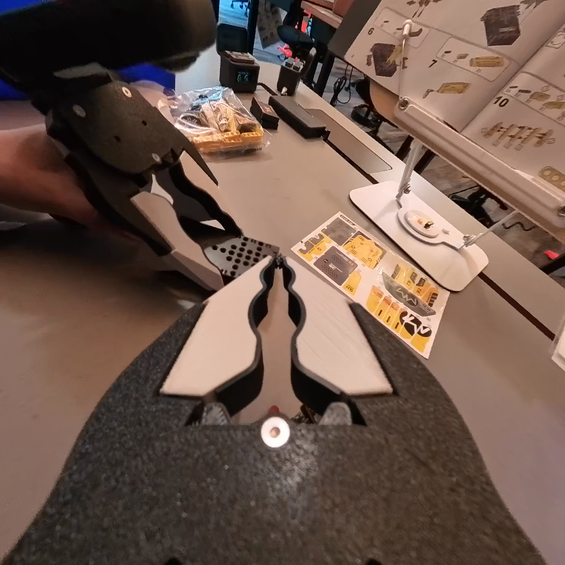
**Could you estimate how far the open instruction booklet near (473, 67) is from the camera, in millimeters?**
239 mm

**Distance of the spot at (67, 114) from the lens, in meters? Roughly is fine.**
0.13 m

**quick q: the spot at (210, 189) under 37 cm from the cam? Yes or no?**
yes

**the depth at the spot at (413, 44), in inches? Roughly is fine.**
11 in

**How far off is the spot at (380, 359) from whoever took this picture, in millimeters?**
73 mm

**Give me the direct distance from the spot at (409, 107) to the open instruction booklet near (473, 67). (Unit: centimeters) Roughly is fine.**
6 cm

